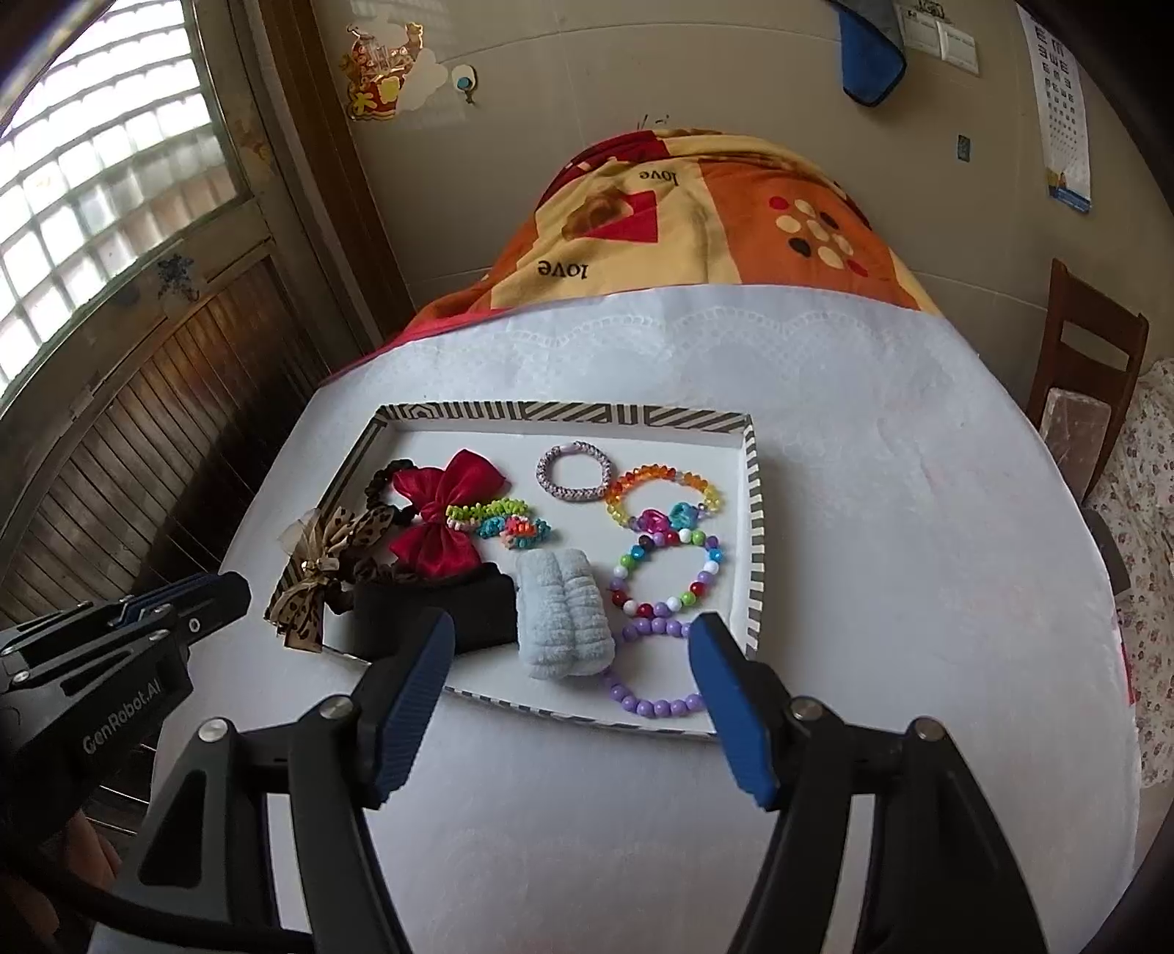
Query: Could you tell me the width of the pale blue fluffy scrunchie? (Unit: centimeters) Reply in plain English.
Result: About 4.8 cm, judging by the image.
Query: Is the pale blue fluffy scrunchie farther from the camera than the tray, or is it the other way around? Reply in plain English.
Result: The tray.
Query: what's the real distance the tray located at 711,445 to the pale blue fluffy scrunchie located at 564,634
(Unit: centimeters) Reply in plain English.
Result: Roughly 19.9 cm in a straight line.
